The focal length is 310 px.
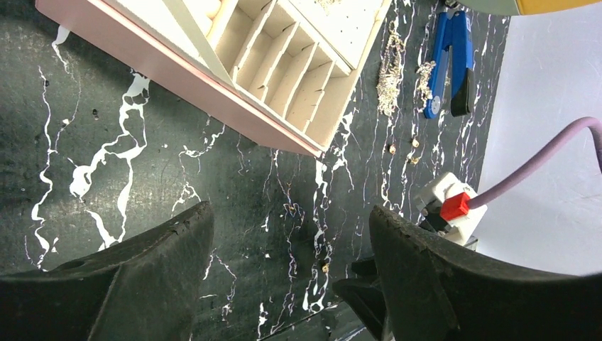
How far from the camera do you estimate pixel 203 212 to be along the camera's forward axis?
132 millimetres

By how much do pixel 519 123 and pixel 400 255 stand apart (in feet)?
2.39

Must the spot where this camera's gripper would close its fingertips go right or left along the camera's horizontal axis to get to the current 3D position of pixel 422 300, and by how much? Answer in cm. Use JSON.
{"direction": "right", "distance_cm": 3.9}

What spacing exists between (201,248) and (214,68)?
0.08 metres

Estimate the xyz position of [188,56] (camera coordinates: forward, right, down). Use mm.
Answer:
(145, -51, -55)

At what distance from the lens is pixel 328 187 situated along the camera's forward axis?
1.167ft

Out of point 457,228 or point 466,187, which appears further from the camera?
point 466,187

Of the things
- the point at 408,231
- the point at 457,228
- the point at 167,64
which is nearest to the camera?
the point at 408,231

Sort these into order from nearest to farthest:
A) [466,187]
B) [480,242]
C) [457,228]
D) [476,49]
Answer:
[457,228], [466,187], [476,49], [480,242]

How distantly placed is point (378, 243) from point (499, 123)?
28.05 inches

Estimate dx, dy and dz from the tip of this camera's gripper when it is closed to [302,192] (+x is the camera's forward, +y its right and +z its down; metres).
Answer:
(0.180, 0.009, 0.003)

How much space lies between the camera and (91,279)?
61mm

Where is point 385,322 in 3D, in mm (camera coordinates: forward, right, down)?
(293, 86, 144)

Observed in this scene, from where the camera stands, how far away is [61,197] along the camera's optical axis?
7.50 inches

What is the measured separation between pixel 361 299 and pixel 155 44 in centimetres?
29.2

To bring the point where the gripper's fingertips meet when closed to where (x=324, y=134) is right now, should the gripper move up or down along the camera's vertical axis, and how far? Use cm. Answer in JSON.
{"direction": "up", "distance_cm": 4.5}

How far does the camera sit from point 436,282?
0.08m

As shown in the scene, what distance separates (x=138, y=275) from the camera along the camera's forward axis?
3.08 inches

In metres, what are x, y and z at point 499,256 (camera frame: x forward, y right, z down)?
(0.712, 0.478, 0.195)

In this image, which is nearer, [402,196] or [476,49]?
[402,196]

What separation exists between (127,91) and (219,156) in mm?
83

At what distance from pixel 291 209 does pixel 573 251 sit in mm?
647

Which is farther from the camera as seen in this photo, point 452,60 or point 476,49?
point 476,49

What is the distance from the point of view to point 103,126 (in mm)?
198

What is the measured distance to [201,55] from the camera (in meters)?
0.14

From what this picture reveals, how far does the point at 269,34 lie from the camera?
0.20m

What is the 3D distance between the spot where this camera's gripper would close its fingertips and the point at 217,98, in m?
0.08
